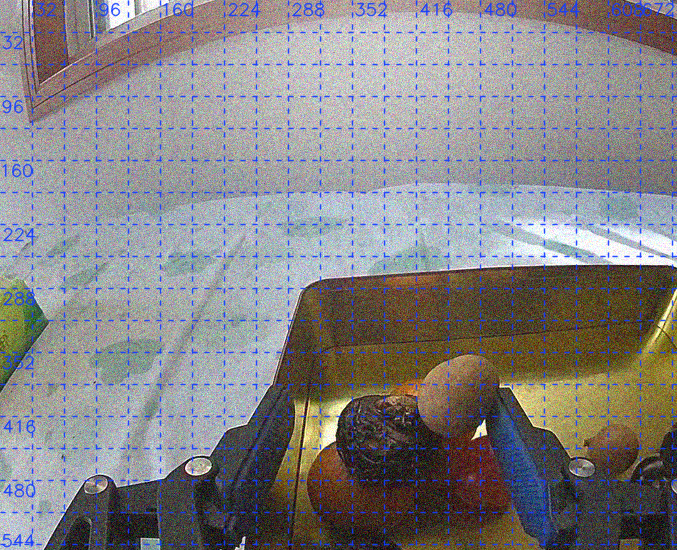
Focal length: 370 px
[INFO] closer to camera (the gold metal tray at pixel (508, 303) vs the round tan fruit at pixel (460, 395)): the round tan fruit
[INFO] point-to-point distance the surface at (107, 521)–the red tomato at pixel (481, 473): 12.2cm
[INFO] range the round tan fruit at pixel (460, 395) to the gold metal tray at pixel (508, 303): 11.4cm
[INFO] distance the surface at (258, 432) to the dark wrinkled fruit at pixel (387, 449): 4.2cm
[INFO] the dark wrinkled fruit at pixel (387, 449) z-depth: 10.7cm
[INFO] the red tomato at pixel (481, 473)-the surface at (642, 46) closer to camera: the red tomato at pixel (481, 473)
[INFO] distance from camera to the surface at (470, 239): 30.8cm
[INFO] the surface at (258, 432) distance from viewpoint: 9.2cm
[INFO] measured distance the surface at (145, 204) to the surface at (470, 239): 58.0cm
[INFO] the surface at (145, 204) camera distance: 62.4cm
